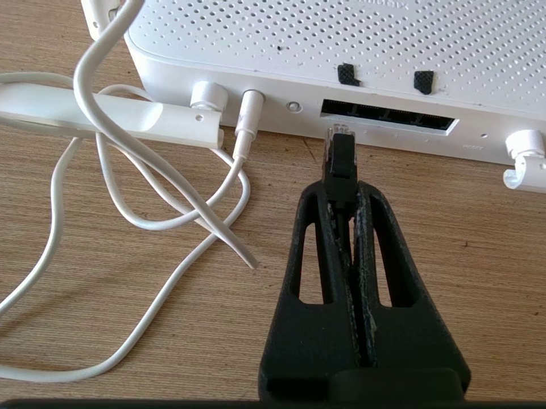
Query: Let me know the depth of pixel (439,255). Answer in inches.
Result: Its depth is about 5.8 in.
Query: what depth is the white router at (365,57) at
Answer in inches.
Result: Depth: 5.6 in.
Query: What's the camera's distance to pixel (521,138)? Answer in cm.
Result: 14.3 cm.
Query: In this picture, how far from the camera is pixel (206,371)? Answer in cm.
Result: I'd say 12.5 cm.
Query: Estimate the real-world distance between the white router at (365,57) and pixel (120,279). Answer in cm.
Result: Close to 12.4 cm.
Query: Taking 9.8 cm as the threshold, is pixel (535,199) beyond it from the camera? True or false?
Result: true
